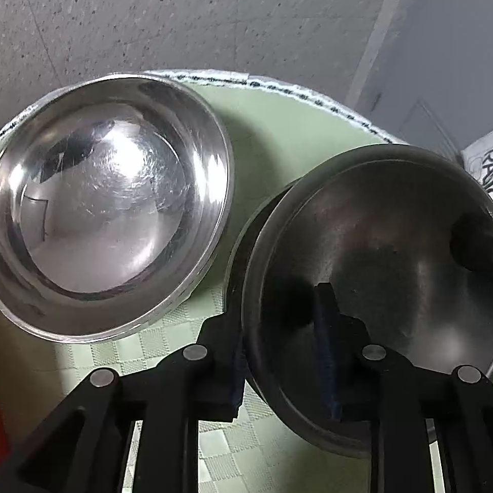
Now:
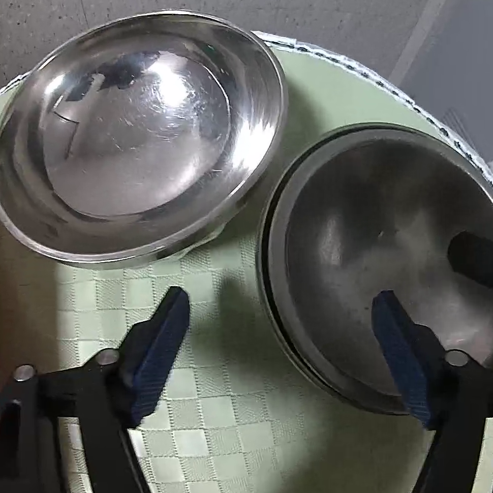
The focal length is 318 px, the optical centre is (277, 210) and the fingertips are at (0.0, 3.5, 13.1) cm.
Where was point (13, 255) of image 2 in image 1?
[12, 327]
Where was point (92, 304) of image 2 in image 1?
[90, 361]
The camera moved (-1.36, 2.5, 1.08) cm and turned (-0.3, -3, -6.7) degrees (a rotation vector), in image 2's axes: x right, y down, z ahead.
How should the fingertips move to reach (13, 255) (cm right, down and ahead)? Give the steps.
In image 1: (12, 327)
Lens distortion: too large to triangulate
Depth by eye ≈ 14.1 cm
Right of the camera ≈ -16.0 cm
Down from the camera ≈ 2.7 cm
From the fingertips = (right, down, depth) - fingertips = (-16.0, 2.7, 14.1) - (0.0, 3.5, 13.1) = (-16.0, -0.8, 1.0) cm
Between the fingers? no
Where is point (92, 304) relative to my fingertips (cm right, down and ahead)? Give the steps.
In image 1: (90, 361)
Lens distortion: too large to triangulate
Depth by eye ≈ 14.1 cm
Right of the camera ≈ -9.7 cm
Down from the camera ≈ 4.9 cm
From the fingertips = (right, down, depth) - fingertips = (-9.7, 4.9, 14.1) - (0.0, 3.5, 13.1) = (-9.7, 1.4, 1.0) cm
Between the fingers? no
